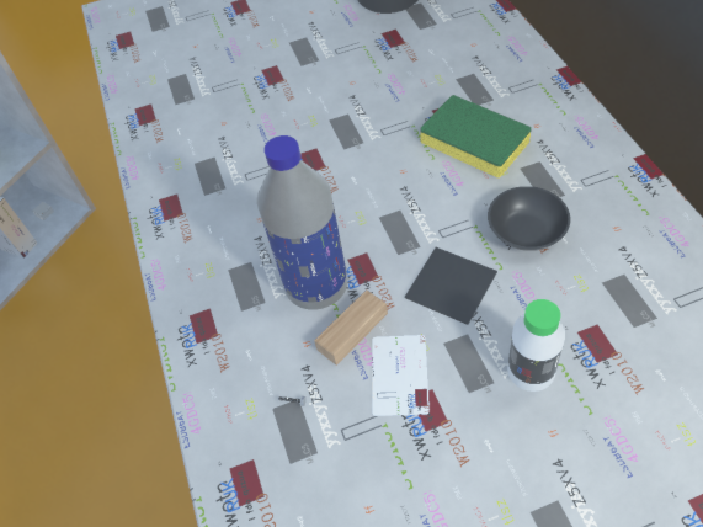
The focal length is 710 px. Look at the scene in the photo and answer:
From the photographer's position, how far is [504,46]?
0.978 metres

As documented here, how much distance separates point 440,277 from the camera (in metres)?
0.759

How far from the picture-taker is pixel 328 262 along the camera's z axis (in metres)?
0.702

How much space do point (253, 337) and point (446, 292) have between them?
208mm

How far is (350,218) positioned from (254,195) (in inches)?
4.95

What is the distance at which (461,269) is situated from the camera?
2.502 ft

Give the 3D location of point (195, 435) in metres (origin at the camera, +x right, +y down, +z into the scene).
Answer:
(-0.149, 0.164, 0.686)

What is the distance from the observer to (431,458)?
2.121 ft

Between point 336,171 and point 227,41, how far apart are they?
1.063ft

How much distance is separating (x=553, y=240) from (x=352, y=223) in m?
0.225

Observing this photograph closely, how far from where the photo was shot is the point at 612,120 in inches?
34.36

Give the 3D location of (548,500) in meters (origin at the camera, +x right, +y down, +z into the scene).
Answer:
(0.171, 0.206, 0.613)

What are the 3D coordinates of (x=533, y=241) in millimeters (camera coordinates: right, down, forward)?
(200, -24, 771)

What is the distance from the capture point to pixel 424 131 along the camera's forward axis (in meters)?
0.861

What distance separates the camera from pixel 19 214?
7.180 feet

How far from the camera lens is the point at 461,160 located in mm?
855
